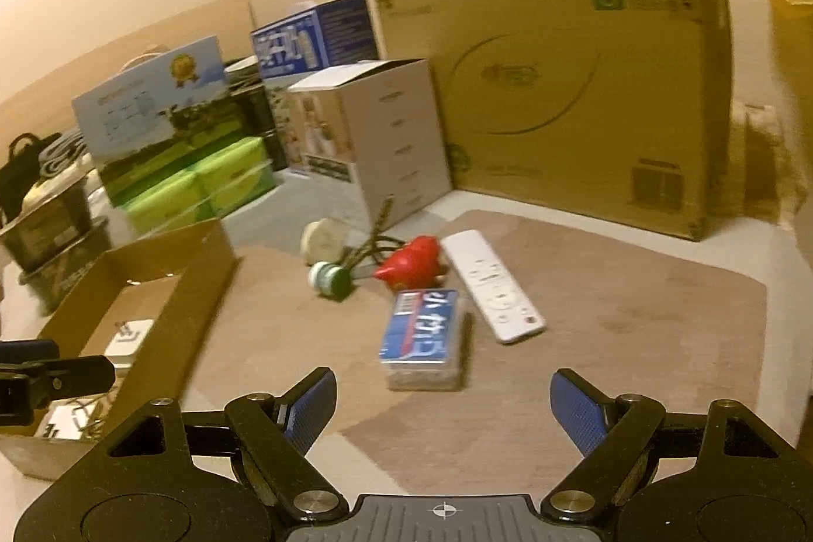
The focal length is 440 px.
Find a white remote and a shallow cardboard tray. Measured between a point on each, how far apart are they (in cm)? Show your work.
White remote: pixel (494, 284), depth ≈ 37.4 cm
Shallow cardboard tray: pixel (205, 276), depth ≈ 42.9 cm
Difference across the image ≈ 30.6 cm
Depth difference = 42.9 - 37.4 = 5.5 cm
Total distance = sqrt(difference across the image^2 + depth difference^2) = sqrt(30.6^2 + 5.5^2) = 31.1 cm
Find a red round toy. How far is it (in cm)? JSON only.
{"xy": [412, 264], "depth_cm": 38.1}
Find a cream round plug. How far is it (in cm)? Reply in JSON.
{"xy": [322, 240], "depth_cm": 45.8}
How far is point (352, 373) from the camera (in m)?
0.333
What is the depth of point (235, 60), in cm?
158.6
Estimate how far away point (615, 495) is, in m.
0.058
